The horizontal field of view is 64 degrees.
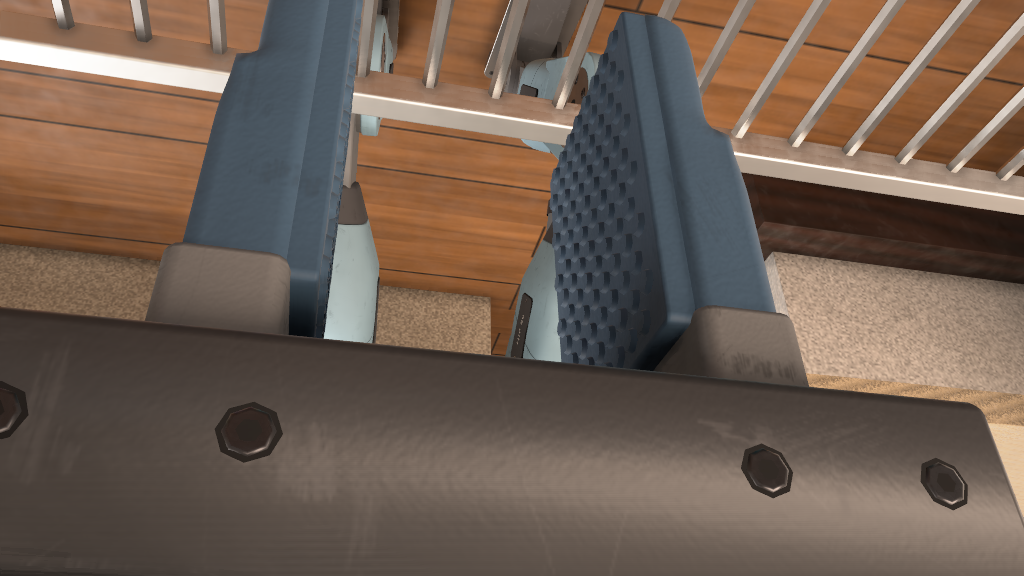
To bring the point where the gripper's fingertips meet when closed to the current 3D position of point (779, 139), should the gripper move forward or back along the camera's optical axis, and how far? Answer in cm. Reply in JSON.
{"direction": "forward", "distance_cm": 34.0}

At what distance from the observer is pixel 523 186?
176.4 cm

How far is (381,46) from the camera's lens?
84.5 cm

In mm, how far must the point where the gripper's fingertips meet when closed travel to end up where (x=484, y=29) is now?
1362

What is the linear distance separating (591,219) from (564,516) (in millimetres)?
59

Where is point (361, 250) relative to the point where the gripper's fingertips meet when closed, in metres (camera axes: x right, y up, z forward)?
(-0.153, 0.008, 0.739)

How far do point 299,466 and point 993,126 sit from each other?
0.500m

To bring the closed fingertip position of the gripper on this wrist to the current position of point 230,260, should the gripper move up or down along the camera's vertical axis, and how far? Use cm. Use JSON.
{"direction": "down", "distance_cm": 2.9}

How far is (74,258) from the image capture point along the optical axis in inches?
74.91

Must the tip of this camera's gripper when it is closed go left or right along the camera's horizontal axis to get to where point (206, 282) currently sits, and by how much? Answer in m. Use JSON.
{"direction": "left", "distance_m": 0.021}

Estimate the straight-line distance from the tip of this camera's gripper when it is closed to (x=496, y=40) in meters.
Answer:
1.346

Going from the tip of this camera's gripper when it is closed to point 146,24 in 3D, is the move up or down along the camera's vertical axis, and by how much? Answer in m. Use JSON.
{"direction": "up", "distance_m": 0.094}

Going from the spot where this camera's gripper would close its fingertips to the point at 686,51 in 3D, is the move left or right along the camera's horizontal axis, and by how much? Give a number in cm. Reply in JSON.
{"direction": "right", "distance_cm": 3.1}

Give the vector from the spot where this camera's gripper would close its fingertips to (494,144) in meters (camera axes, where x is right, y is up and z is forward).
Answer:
(-0.029, 0.260, 1.529)

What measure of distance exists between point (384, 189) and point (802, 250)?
87.2 cm

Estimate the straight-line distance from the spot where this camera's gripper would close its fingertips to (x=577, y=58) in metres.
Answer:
0.298

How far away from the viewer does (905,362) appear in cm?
152.5

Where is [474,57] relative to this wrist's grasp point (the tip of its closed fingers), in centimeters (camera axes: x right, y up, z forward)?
(-6.1, 38.4, 134.5)

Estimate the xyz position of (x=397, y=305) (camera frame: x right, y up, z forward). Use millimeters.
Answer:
(-285, -44, 2036)

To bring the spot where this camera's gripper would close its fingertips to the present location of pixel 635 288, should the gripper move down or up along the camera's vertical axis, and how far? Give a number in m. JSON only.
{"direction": "down", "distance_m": 0.032}
